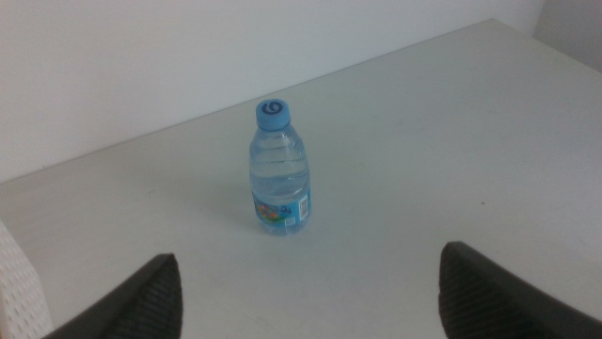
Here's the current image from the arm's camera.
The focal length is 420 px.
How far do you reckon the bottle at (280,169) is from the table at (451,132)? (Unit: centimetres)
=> Around 30.8 cm, point to point.
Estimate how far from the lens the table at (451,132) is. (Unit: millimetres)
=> Somewhere near 609 mm.
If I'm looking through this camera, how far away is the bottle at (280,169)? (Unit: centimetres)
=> Close to 41.5 cm.
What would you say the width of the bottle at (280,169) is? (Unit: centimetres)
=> Approximately 5.9 cm.
